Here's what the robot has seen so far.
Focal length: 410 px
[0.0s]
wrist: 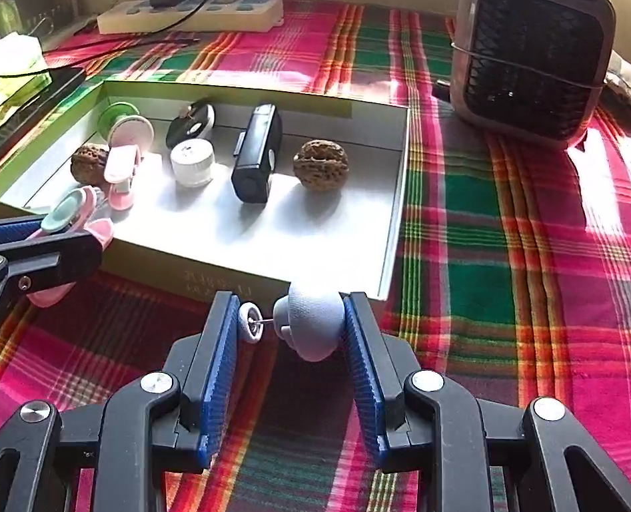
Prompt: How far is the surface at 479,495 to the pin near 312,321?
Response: 6.3 cm

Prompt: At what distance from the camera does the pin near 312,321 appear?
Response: 10.7 cm

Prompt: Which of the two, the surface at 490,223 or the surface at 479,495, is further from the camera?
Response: the surface at 490,223

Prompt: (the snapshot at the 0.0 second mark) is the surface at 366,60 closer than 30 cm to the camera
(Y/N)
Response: N

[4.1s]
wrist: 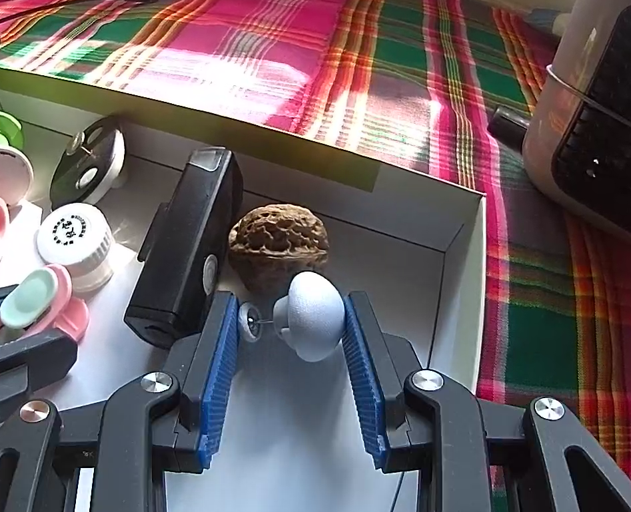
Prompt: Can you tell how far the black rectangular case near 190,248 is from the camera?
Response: 11.1 cm

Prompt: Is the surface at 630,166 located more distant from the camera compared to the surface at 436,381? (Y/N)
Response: Y

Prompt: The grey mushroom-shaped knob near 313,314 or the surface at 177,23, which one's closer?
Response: the grey mushroom-shaped knob near 313,314

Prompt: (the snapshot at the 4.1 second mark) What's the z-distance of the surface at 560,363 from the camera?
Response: 13.6 cm

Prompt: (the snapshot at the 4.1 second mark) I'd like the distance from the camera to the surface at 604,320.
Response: 14.7 cm

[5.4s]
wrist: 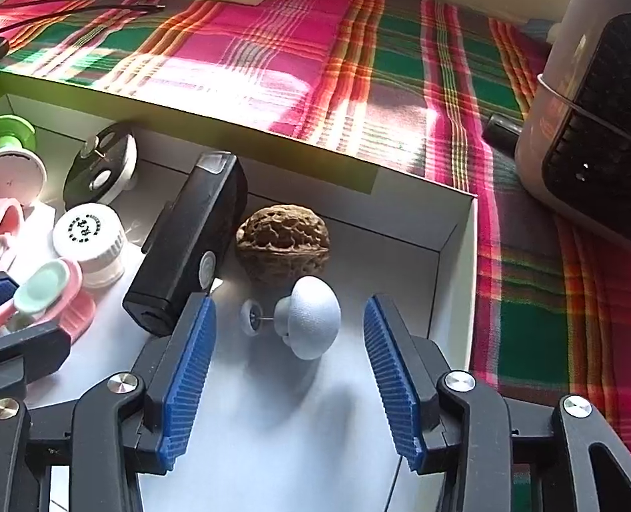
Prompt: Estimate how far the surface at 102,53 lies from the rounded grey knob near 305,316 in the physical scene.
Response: 23.2 cm

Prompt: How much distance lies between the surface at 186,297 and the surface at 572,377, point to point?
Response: 15.0 cm

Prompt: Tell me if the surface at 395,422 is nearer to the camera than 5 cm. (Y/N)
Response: N

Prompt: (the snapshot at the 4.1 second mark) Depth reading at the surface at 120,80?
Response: 19.2 cm

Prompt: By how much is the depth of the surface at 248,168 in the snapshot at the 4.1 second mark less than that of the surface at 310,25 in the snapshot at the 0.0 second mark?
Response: 28.4 cm

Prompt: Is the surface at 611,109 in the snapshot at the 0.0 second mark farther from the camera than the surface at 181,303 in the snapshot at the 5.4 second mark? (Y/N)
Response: Y

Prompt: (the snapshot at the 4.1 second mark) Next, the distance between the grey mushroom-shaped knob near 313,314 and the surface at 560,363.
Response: 10.4 cm

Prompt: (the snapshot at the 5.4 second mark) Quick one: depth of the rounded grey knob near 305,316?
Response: 11.9 cm

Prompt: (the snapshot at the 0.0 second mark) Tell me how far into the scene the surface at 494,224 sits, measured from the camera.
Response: 22.6 cm

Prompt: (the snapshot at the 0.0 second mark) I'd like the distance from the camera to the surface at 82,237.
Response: 13.0 cm

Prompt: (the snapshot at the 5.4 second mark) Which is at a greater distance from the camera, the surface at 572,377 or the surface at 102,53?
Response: the surface at 102,53

